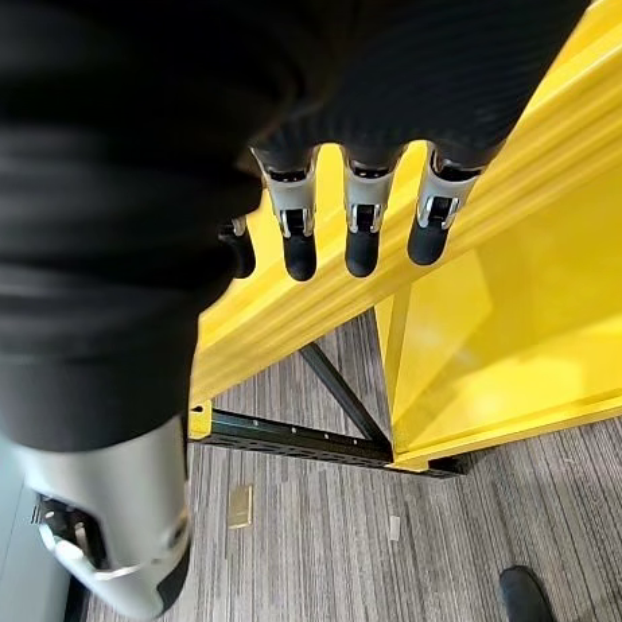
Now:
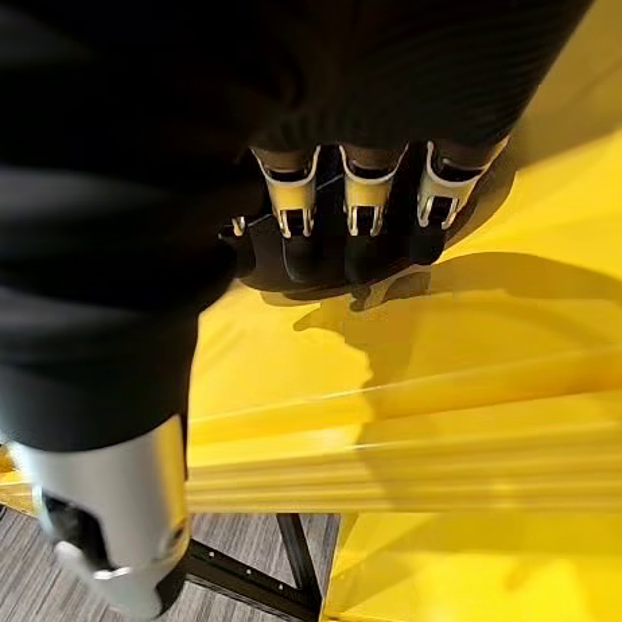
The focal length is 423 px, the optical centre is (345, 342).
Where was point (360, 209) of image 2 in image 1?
on the gripper
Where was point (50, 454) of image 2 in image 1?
on the gripper
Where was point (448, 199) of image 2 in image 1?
on the gripper
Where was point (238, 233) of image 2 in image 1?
on the gripper
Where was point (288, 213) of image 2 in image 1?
on the gripper
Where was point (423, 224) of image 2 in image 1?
on the gripper
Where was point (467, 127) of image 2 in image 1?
on the gripper
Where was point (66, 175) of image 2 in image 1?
on the gripper
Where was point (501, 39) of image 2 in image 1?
on the gripper
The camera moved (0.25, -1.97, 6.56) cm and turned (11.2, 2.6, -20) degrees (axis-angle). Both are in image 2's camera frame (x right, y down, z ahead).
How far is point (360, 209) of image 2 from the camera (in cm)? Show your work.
Same point in image 1: it moves with the camera, so can't triangulate
Estimated depth ≈ 13.9 cm
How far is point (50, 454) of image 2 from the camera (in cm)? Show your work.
Same point in image 1: it moves with the camera, so can't triangulate
Estimated depth ≈ 6.1 cm
